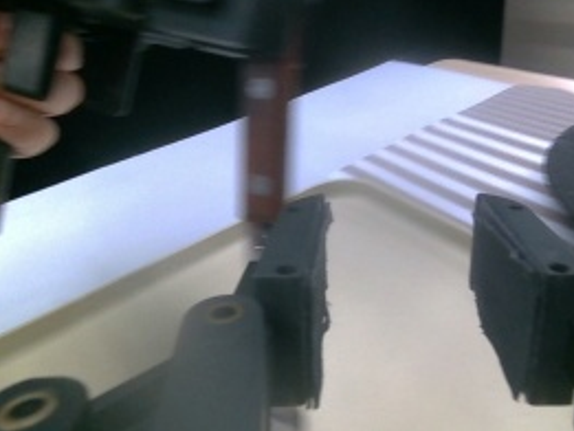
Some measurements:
Q: What's the camera depth reading for pixel (520, 124), in centimeters?
A: It's about 38.0 cm away.
Q: how far pixel (16, 236) from pixel (520, 124)
[centimeters]
A: It comes to 40.8 cm.
Q: What distance is pixel (493, 311) from the camera at, in centimeters?
A: Looks like 8.5 cm.
Q: How far do you reckon pixel (16, 130) is from pixel (319, 141), in centimeters?
A: The distance is about 27.0 cm.
Q: How far do you reckon pixel (493, 311) is from pixel (137, 269), in centimeters?
A: Around 23.8 cm, point to point.
Q: How far away does pixel (319, 141) sit from the point where this was shot, in centimeters?
A: Pixel (319, 141) sits about 42.9 cm away.
